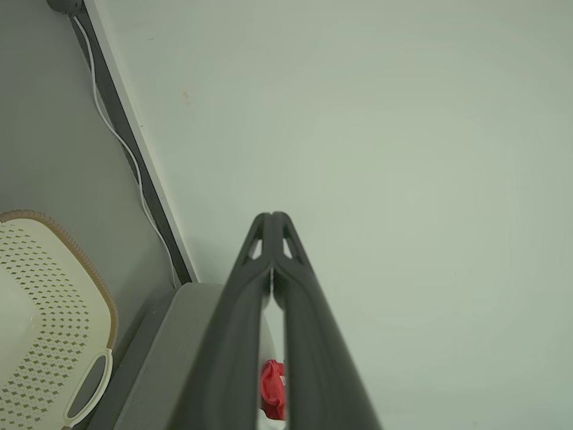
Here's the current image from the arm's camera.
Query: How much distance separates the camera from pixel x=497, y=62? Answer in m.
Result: About 0.390 m.
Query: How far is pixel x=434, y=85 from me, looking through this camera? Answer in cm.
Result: About 41.5 cm.
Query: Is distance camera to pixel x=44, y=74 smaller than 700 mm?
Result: Yes.
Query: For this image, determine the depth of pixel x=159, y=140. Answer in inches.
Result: About 20.5 in.
